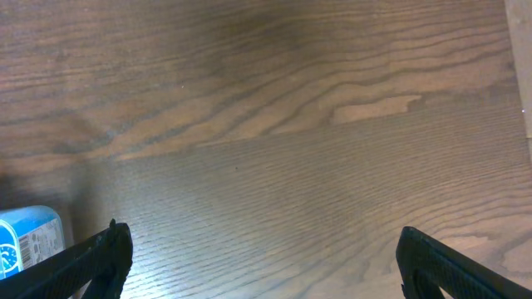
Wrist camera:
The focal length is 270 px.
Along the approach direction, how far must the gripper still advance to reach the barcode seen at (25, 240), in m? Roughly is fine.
0.08 m forward.
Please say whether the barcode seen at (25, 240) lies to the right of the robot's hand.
No.
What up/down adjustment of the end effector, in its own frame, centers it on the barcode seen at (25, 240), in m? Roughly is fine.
0.07 m down.
